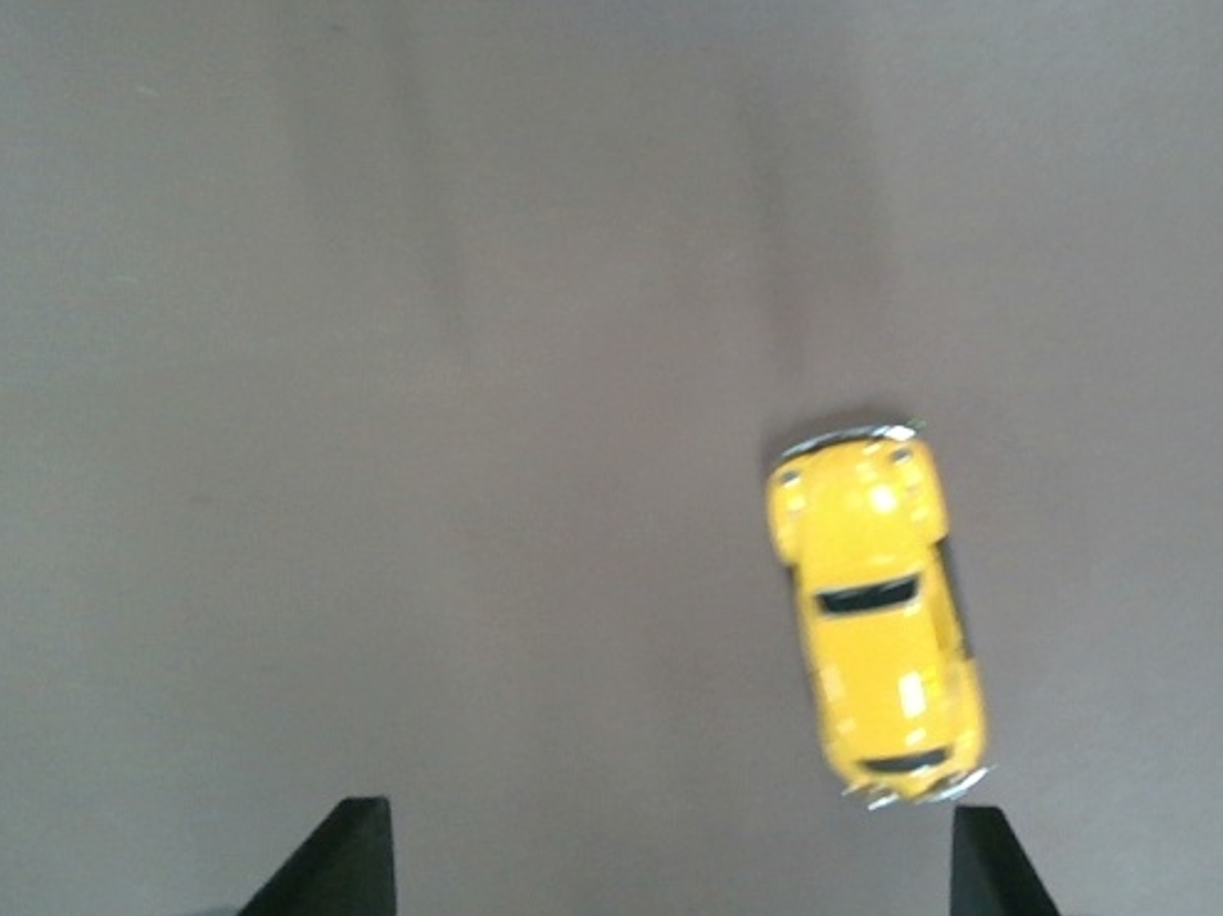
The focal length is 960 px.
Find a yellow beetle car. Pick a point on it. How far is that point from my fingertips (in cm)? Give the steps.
Where the fingertips would meet: at (680, 825), depth: about 16.4 cm
Yellow beetle car: at (855, 503), depth: about 25.3 cm
Forward = object depth - fingertip depth = 25.3 - 16.4 = 8.9 cm
Right of the fingertips: about 4.0 cm
Down from the fingertips: about -5.3 cm
Total distance = sqrt(forward^2 + right^2 + down^2) = sqrt(8.9^2 + 4.0^2 + (-5.3)^2) = 11.1 cm
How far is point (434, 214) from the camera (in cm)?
27.5
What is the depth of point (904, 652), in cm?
25.2
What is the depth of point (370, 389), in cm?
28.9
